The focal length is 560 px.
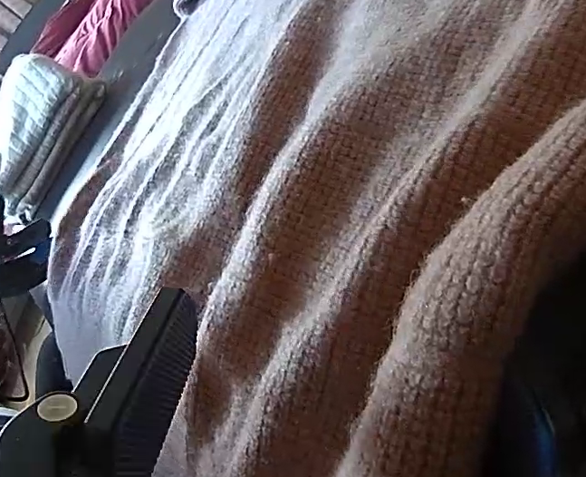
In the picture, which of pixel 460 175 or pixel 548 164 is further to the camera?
pixel 460 175

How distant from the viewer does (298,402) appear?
12.5cm

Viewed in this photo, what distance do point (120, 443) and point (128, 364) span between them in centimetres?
2.1

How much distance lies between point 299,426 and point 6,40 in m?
3.727

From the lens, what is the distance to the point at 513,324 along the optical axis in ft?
0.299

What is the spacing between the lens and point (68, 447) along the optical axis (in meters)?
0.081

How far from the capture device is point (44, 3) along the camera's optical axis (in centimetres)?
317.3

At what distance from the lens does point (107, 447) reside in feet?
0.270

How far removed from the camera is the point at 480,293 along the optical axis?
0.093 m

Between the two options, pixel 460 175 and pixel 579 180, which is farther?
pixel 460 175

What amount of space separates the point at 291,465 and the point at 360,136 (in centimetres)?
9.9

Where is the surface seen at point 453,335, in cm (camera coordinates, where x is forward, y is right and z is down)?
(9.3, 2.7, 1.7)

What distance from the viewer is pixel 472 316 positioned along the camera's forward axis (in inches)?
3.63

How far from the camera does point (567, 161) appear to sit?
0.094 meters

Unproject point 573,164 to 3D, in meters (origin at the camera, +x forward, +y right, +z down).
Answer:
(0.093, 0.052, -0.012)

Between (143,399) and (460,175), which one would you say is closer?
(143,399)

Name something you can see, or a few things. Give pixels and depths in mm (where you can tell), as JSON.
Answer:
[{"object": "sweater", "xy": [470, 93]}, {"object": "folded white knit", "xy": [35, 121], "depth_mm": 704}]

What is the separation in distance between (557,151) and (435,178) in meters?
0.034
